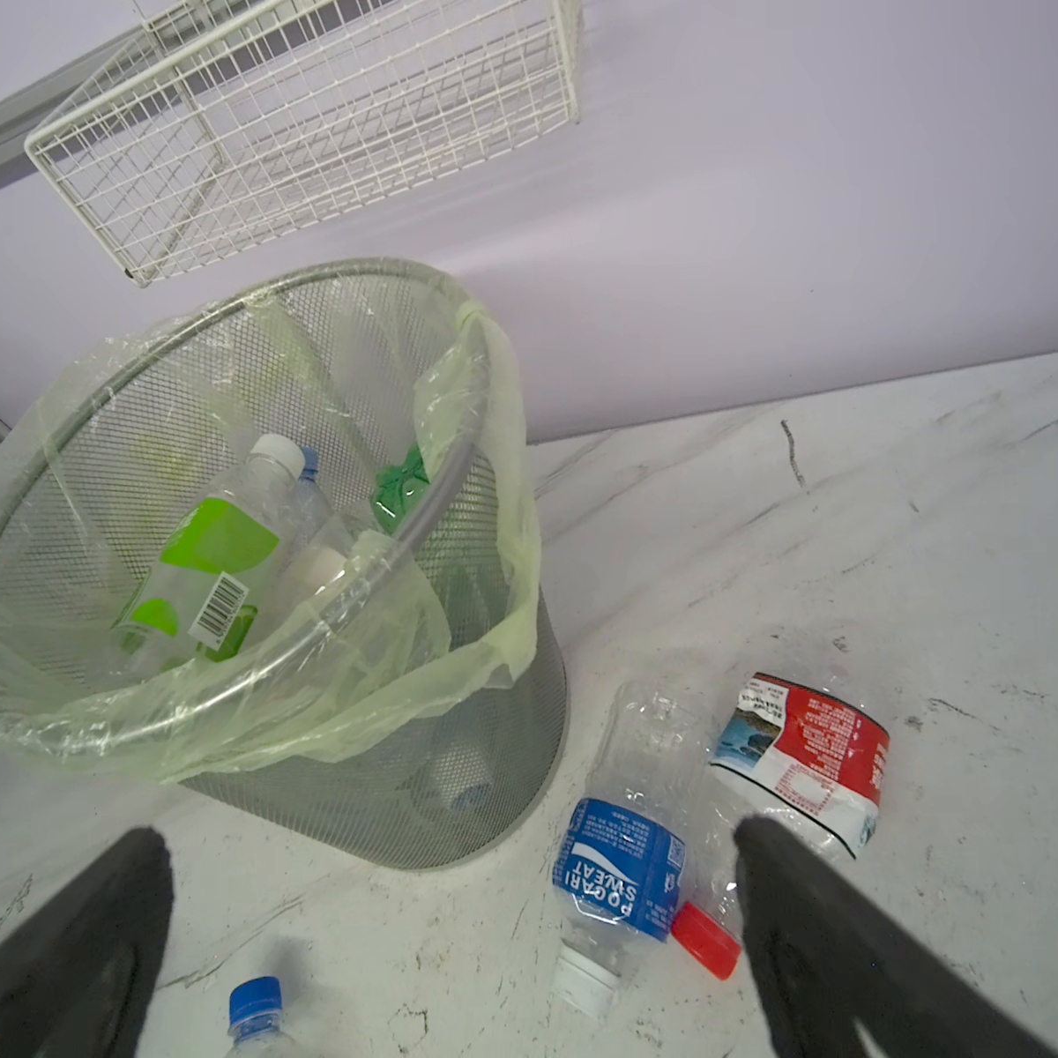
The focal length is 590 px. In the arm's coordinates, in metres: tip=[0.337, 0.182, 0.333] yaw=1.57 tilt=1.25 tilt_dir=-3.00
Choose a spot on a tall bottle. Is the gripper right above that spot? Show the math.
Tall bottle: pixel (622, 850)
Going straight down, the gripper lands at: (674, 1044)
Error right in the picture ≈ -0.002 m
Error up in the picture ≈ 0.069 m
Picture right, in the arm's axes = (cos(yaw), sin(yaw)) = (cos(1.57), sin(1.57)) = (0.001, 1.000)
Picture up, in the arm's axes = (-sin(yaw), cos(yaw)) = (-1.000, 0.001)
Move = error right × picture right + error up × picture up = -0.002 × (0.001, 1.000) + 0.069 × (-1.000, 0.001) = (-0.069, -0.002) m
New position = tip + move = (0.337, 0.182) + (-0.069, -0.002) = (0.268, 0.180) m
Distance to move = √((-0.069)² + (-0.002)²) = 0.069 m
Lined up (within 0.02 m)? 0.069 ≥ 0.02, so no
